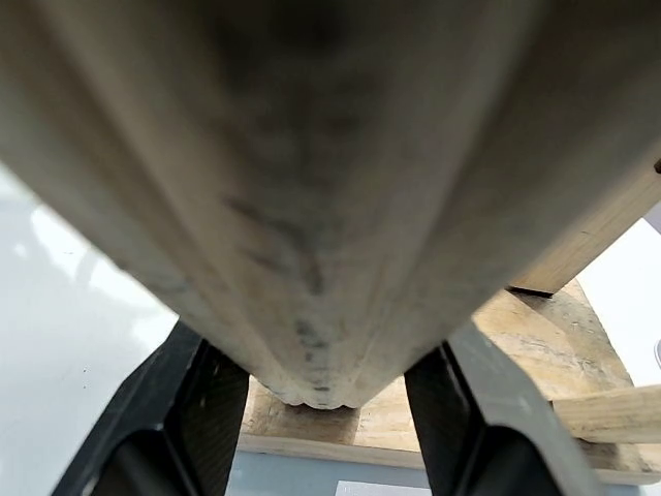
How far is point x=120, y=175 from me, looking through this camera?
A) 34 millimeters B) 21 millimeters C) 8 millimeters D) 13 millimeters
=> A)
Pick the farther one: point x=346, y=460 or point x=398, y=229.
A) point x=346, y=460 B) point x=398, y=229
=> A)
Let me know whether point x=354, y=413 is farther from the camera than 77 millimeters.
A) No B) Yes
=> B)
